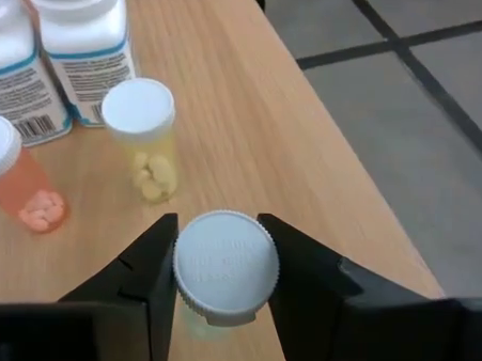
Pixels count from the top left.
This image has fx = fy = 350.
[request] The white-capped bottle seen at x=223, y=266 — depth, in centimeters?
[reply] Roughly 8 centimeters from the viewpoint.
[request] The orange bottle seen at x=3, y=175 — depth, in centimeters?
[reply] Roughly 12 centimeters from the viewpoint.
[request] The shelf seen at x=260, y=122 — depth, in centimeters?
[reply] Roughly 20 centimeters from the viewpoint.
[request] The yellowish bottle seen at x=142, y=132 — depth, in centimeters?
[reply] Roughly 12 centimeters from the viewpoint.
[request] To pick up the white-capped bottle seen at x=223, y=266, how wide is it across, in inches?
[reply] I'd say 1 inch.
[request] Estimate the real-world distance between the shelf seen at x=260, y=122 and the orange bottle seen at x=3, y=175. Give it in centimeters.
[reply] Approximately 13 centimeters.
